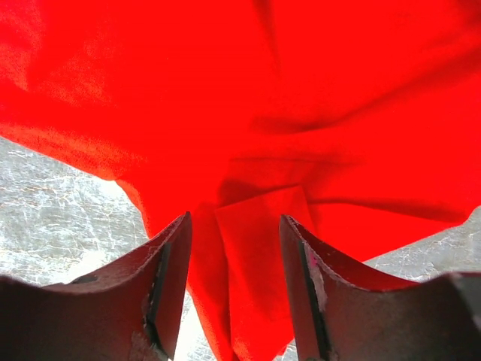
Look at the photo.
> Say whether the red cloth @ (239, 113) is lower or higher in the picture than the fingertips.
higher
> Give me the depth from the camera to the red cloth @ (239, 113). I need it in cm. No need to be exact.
about 15 cm
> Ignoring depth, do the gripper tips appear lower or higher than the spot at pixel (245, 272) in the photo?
higher
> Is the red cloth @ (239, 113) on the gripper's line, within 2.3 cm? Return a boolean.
false
